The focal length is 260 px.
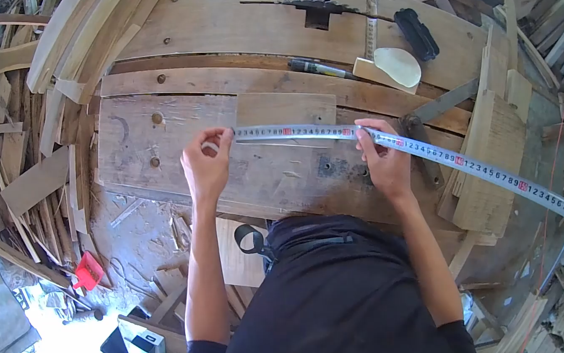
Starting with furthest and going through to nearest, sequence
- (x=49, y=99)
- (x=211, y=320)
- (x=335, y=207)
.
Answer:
(x=49, y=99) → (x=335, y=207) → (x=211, y=320)

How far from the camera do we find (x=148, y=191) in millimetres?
529

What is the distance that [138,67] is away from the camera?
476 millimetres

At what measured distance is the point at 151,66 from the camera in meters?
0.474

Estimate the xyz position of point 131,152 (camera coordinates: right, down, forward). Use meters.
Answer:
(-0.331, -0.059, 0.503)

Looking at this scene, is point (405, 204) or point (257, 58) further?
point (257, 58)

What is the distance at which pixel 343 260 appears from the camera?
321 mm

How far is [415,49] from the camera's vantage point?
1.369 feet

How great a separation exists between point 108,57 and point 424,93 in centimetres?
67.6

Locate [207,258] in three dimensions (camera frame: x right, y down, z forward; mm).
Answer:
(-115, 126, 374)

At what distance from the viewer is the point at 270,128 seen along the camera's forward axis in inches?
17.03

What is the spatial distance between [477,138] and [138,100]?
69.3 cm

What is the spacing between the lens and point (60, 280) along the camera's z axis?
1.567 meters

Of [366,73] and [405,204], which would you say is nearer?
[405,204]

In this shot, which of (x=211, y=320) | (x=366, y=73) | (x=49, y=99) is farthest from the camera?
(x=49, y=99)

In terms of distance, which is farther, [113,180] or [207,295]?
[113,180]

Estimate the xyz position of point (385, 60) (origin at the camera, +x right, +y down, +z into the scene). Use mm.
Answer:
(187, -211, 406)

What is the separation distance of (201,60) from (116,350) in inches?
59.10

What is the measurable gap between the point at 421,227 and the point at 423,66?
1.007ft

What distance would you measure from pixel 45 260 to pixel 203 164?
2238 millimetres

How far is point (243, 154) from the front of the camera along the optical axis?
48.8 cm

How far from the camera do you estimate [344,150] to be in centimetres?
46.8

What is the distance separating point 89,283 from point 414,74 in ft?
7.886
